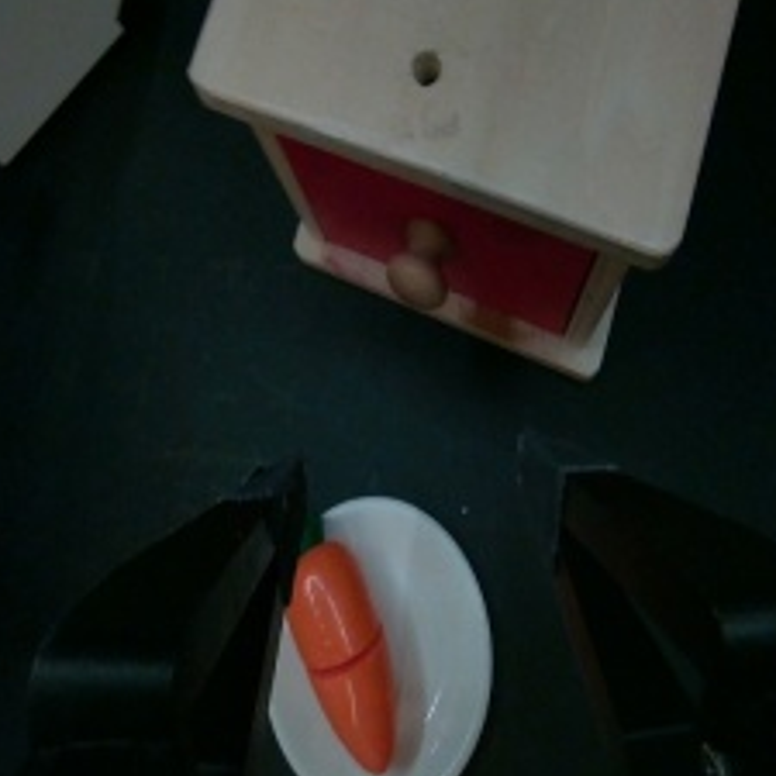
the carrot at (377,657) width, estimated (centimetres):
3
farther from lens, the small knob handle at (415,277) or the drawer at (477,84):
small knob handle
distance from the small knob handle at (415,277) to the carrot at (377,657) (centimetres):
12
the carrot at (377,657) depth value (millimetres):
222
